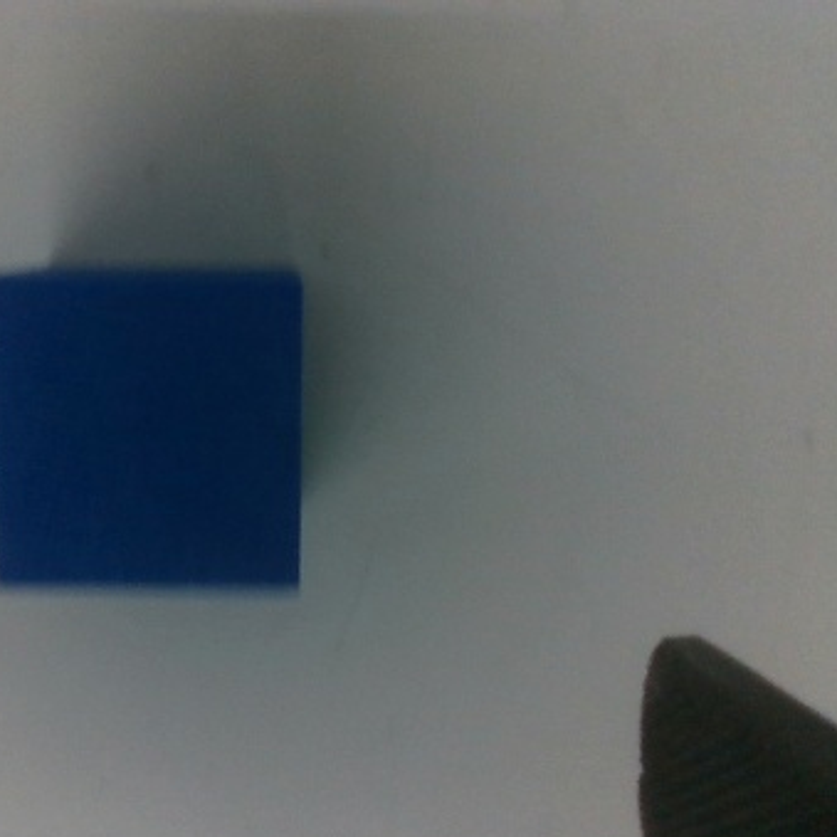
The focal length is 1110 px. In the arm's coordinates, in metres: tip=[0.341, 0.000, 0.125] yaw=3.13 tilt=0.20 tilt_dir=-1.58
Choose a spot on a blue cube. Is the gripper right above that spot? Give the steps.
Blue cube: at (144, 430)
Where the gripper would land: (296, 555)
Offset right in the image ~ -0.023 m
Offset up in the image ~ 0.022 m
Image right, in the arm's axes = (cos(yaw), sin(yaw)) = (cos(3.13), sin(3.13)) = (-1.000, 0.012)
Image up, in the arm's axes = (-sin(yaw), cos(yaw)) = (-0.012, -1.000)
Move = offset right * image right + offset up * image up = -0.023 * (-1.000, 0.012) + 0.022 * (-0.012, -1.000) = (0.023, -0.022) m
New position = tip + move = (0.341, 0.000) + (0.023, -0.022) = (0.364, -0.022) m
Distance to move = sqrt(0.023**2 + (-0.022)**2) = 0.032 m
Lined up (within 0.02 m)? 0.032 >= 0.02, so no
